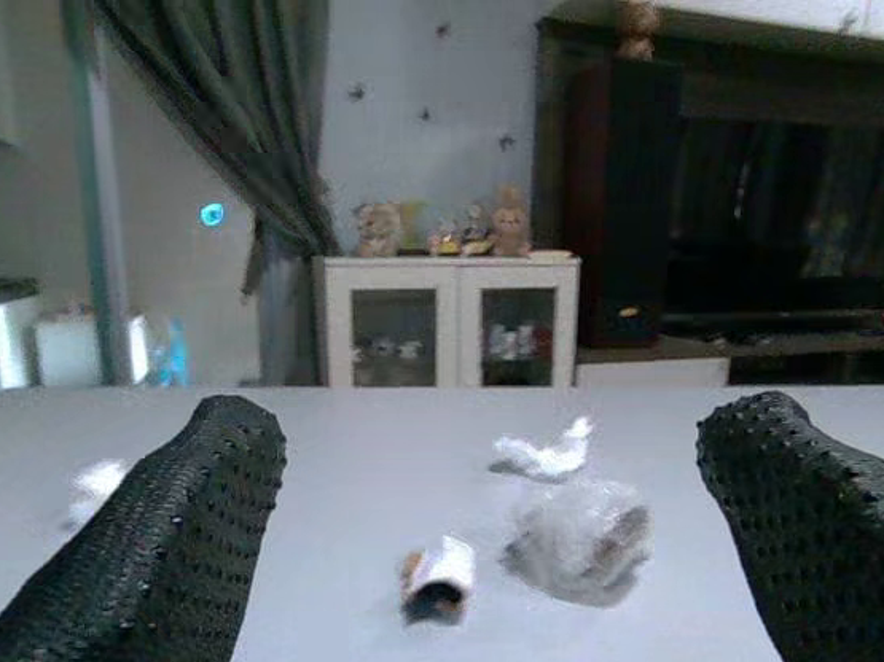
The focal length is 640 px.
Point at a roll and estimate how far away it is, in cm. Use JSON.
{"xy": [438, 578], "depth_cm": 37.5}
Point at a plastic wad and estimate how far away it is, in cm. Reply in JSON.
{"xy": [578, 543], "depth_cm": 39.3}
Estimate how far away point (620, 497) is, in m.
0.39
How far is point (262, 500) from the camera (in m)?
0.09
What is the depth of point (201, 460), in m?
0.07
